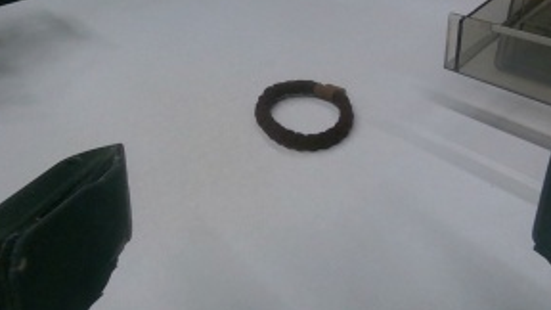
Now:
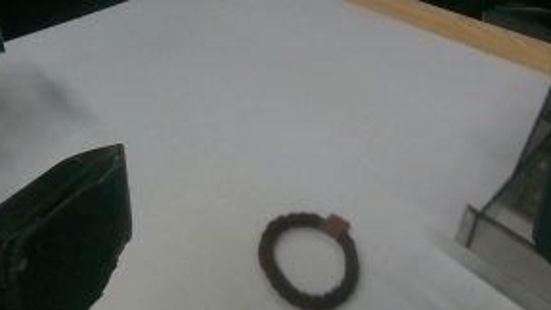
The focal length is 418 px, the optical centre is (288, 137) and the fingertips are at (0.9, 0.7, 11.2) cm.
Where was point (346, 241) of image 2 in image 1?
[341, 100]
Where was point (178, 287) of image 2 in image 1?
[178, 144]
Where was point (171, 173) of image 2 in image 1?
[174, 70]
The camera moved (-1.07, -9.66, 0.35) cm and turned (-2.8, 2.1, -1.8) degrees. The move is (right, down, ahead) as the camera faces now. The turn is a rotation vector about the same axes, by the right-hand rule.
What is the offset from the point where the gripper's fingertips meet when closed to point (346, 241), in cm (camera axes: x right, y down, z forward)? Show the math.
Same point in image 1: (341, 100)
Lens distortion: small
Without the rotation = (341, 100) rotated by (2.8, -2.1, 1.8) degrees = (327, 81)
Parallax in y = 81 − 241 = -160 px
Pixels from centre = 81 − 137 = -56 px
Depth = (focal length × move down − pixels from centre × move ahead) ÷ parallax = (418 × (-9.66) − (-56) × 0.35) ÷ (-160) = (-4037.88 − (-19.6)) ÷ (-160) = -4018.28 ÷ (-160) = 25.1 cm
Right of the camera = (x − centre x) × depth ÷ focal length = (346 − 288) × 25.1 ÷ 418 = 3.5 cm
Down from the camera = (y − centre y) × depth ÷ focal length = (241 − 137) × 25.1 ÷ 418 = 6.2 cm
Offset = (right, down, depth) − fingertips = (3.5, 6.2, 25.1) − (0.9, 0.7, 11.2) = (2.6, 5.5, 13.9) cm
Between the fingers? no
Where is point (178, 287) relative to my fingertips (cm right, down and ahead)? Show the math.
Same point in image 1: (178, 144)
Lens distortion: small
Without the rotation = (178, 144) rotated by (2.8, -2.1, 1.8) degrees = (162, 120)
Parallax in y = 120 − 287 = -167 px
Pixels from centre = 120 − 137 = -17 px
Depth = (focal length × move down − pixels from centre × move ahead) ÷ parallax = (418 × (-9.66) − (-17) × 0.35) ÷ (-167) = (-4037.88 − (-5.95)) ÷ (-167) = -4031.93 ÷ (-167) = 24.1 cm
Right of the camera ≈ -6.3 cm
Down from the camera ≈ 8.8 cm
Offset = (right, down, depth) − fingertips = (-6.3, 8.8, 24.1) − (0.9, 0.7, 11.2) = (-7.2, 8.1, 12.9) cm
Between the fingers? no
